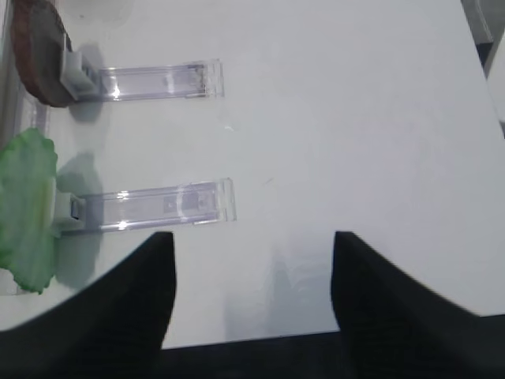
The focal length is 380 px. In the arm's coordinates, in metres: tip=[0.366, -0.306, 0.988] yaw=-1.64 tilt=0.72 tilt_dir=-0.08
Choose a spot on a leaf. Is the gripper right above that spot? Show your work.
Leaf: pixel (28, 158)
Where the gripper would land: (248, 291)
Gap right in the image ~ -0.156 m
Gap up in the image ~ 0.084 m
Image right, in the arm's axes = (cos(yaw), sin(yaw)) = (cos(-1.64), sin(-1.64)) = (-0.069, -0.998)
Image up, in the arm's axes = (-sin(yaw), cos(yaw)) = (0.998, -0.069)
Move = gap right * image right + gap up * image up = -0.156 * (-0.069, -0.998) + 0.084 * (0.998, -0.069) = (0.095, 0.150) m
Goal = tip + move = (0.366, -0.306) + (0.095, 0.150) = (0.461, -0.156) m
Distance to move = sqrt(0.095**2 + 0.150**2) = 0.178 m
Lined up (within 0.02 m)? 0.178 >= 0.02, so no
